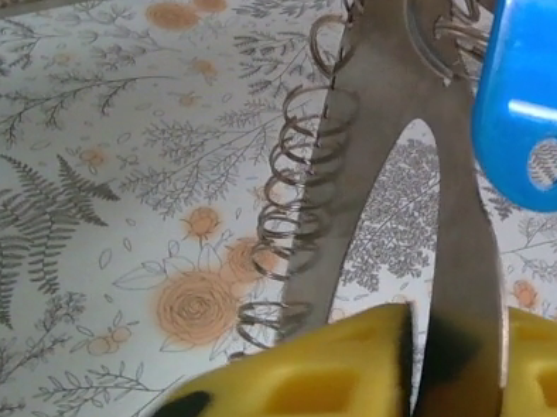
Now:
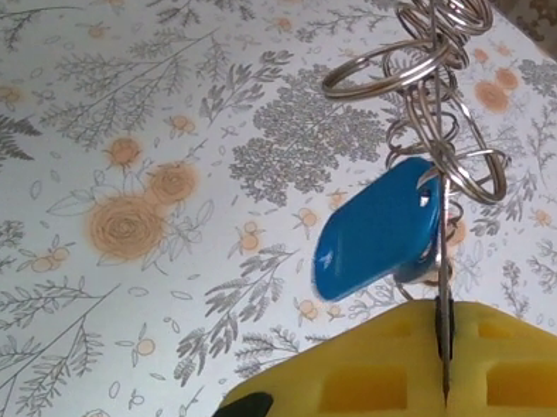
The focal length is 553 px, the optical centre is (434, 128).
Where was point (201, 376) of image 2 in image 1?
out of view
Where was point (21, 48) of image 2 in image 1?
[113, 114]
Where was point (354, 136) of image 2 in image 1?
hidden
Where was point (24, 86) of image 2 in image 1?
[110, 150]
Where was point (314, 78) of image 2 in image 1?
[408, 153]
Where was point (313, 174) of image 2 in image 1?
[408, 256]
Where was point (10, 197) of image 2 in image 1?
[77, 265]
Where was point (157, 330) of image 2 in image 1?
out of view
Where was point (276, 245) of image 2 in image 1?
hidden
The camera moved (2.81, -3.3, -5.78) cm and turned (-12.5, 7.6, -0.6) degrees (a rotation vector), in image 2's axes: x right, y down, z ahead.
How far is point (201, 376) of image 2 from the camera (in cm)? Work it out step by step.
Same point in image 1: out of view, so can't triangulate
Estimated depth ≈ 32.6 cm
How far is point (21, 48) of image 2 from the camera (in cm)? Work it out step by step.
Same point in image 1: (113, 114)
Lens distortion: too large to triangulate
Estimated depth ≈ 38.6 cm
